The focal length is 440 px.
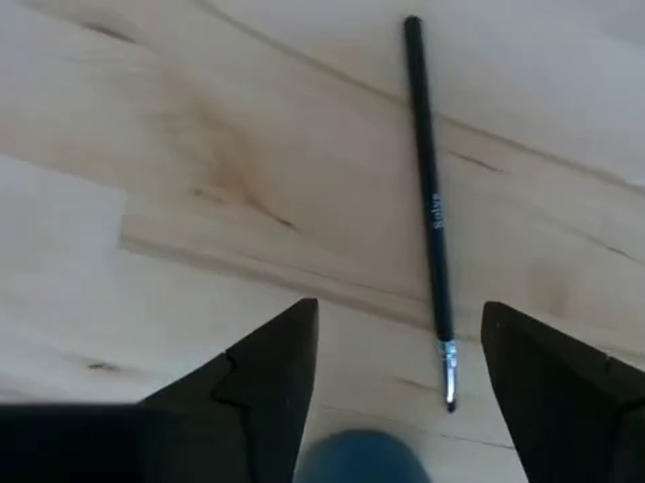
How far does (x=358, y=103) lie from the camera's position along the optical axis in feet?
0.416

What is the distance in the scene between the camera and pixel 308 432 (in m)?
0.179

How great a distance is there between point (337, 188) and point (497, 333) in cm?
6.7

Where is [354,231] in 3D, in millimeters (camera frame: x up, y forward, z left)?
(3, 143, -11)

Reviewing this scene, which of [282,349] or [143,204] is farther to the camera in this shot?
[143,204]

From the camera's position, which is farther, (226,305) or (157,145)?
(226,305)

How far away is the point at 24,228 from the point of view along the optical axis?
0.496ft

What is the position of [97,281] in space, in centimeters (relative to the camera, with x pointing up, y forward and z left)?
(-1.4, 15.8, 7.7)

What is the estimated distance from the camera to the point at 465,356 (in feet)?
0.525

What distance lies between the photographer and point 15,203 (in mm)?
148

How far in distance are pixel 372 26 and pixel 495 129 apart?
1.82 inches

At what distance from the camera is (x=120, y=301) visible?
6.31 inches

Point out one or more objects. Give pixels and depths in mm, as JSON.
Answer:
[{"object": "thin dark paintbrush", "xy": [430, 201], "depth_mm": 136}]

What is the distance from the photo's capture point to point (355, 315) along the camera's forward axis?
0.512 ft

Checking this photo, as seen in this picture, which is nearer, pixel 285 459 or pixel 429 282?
pixel 285 459

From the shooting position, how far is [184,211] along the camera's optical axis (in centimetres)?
14.4

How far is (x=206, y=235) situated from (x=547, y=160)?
111 millimetres
